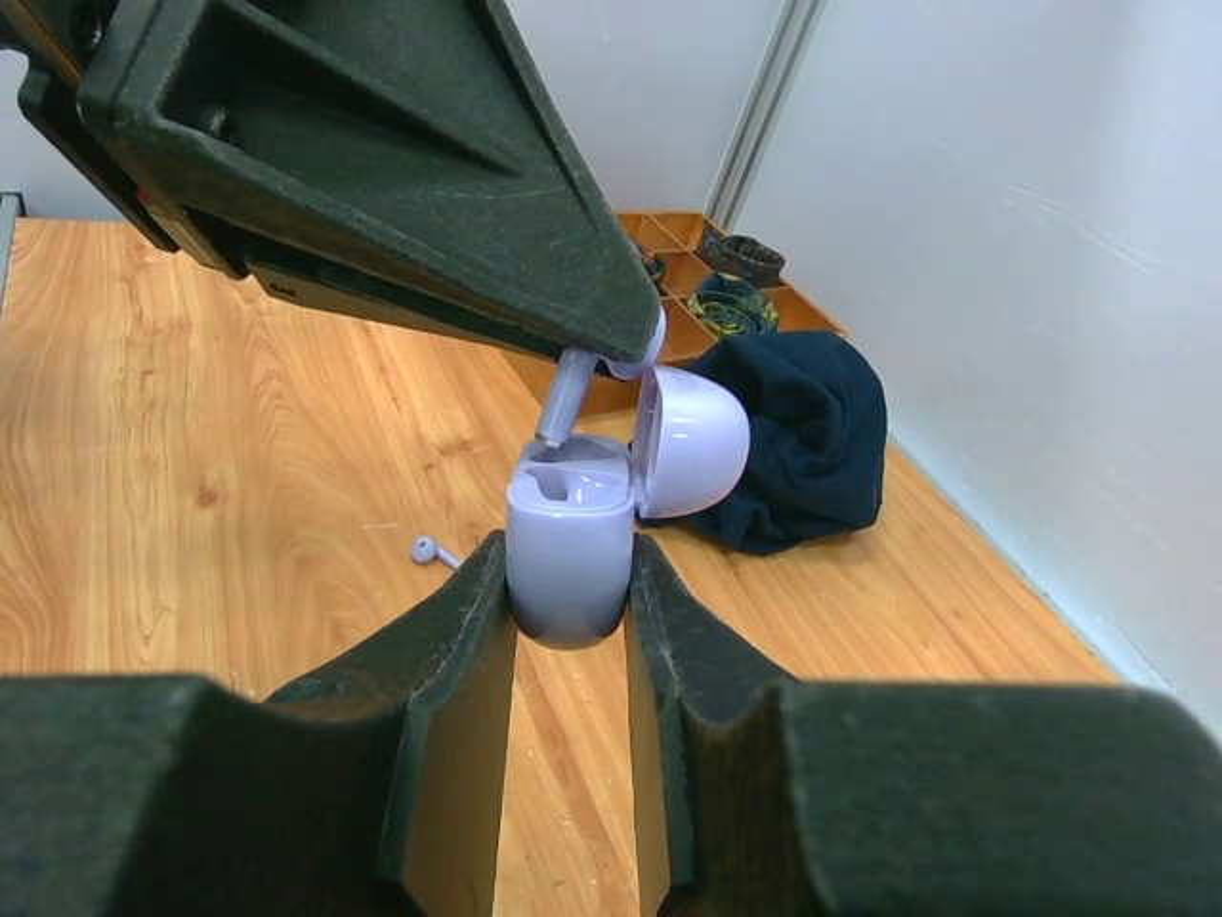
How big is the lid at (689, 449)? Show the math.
Actual span ≈ 2.4 cm
Edges: (678, 516), (702, 376)
Span in pixels = √((702 − 678)² + (516 − 376)²) = 142 px
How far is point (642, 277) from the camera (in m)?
0.127
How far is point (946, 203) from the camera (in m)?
0.682
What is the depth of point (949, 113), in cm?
66.9
